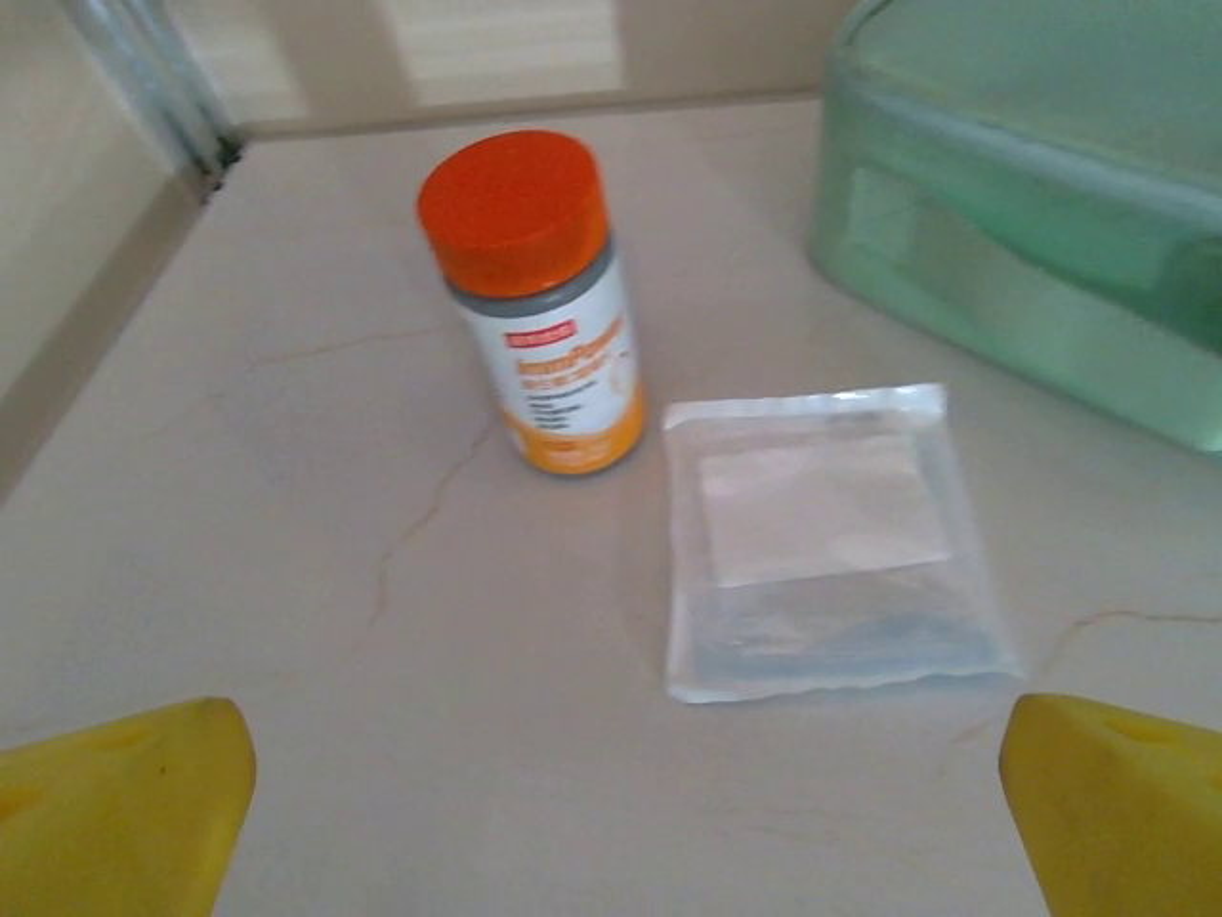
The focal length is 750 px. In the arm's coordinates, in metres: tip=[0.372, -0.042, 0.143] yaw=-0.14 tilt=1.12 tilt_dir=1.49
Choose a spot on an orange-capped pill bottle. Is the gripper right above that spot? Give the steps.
Orange-capped pill bottle: pixel (539, 308)
Going straight down, the gripper lands at: (682, 895)
Offset right in the picture ≈ -0.026 m
Offset up in the picture ≈ 0.129 m
Picture right, in the arm's axes = (cos(yaw), sin(yaw)) = (cos(-0.14), sin(-0.14)) = (0.990, -0.140)
Picture up, in the arm's axes = (-sin(yaw), cos(yaw)) = (0.140, 0.990)
Move = offset right × picture right + offset up × picture up = -0.026 × (0.990, -0.140) + 0.129 × (0.140, 0.990) = (-0.008, 0.131) m
Goal = tip + move = (0.372, -0.042) + (-0.008, 0.131) = (0.364, 0.089) m
Distance to move = √((-0.008)² + 0.131²) = 0.131 m
Lined up (within 0.02 m)? 0.131 ≥ 0.02, so no
